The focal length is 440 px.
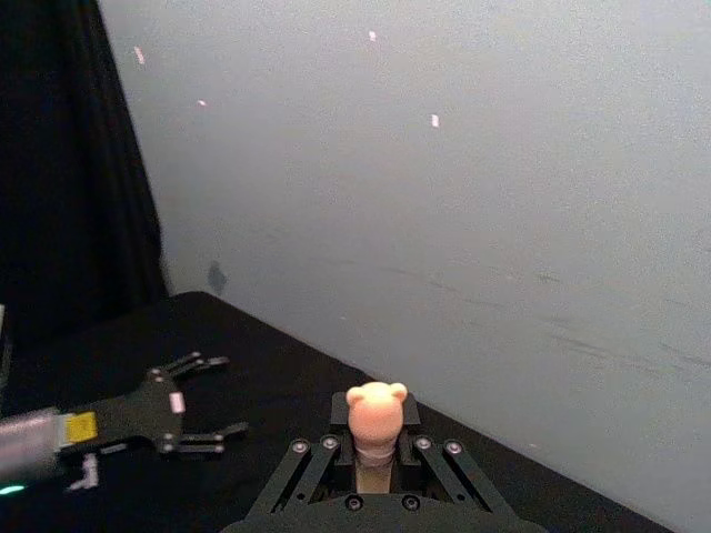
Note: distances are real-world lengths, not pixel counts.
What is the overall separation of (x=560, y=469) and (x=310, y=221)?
0.433 meters

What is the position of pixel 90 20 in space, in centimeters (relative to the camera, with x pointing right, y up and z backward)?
(-48.6, 45.7, -80.4)

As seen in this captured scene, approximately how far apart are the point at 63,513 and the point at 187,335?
33.3cm

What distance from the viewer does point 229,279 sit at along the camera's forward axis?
826 mm

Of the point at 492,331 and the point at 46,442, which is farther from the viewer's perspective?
the point at 492,331

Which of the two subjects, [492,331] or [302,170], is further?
[302,170]

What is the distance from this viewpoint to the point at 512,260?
0.440 metres

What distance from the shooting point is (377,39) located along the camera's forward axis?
459mm

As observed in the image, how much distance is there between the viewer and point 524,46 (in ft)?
1.209

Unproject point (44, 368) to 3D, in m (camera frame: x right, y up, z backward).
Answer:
(-0.492, -0.162, -0.692)

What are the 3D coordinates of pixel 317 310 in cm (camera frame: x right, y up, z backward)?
(-5.5, -6.8, -67.9)

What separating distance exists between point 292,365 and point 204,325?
21.2cm

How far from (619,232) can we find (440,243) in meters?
0.177

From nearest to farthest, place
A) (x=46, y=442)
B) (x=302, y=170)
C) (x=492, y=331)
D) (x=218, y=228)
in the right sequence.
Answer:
(x=46, y=442) < (x=492, y=331) < (x=302, y=170) < (x=218, y=228)

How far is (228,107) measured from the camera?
2.168 feet

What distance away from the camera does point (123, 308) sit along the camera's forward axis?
0.986 meters

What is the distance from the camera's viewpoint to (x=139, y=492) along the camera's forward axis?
0.468m

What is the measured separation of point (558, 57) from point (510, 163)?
0.311ft

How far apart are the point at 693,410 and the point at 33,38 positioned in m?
1.094

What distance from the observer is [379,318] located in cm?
59.4

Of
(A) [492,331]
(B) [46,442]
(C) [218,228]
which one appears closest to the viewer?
(B) [46,442]

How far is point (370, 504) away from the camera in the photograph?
97 millimetres

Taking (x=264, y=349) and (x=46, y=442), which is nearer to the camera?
(x=46, y=442)
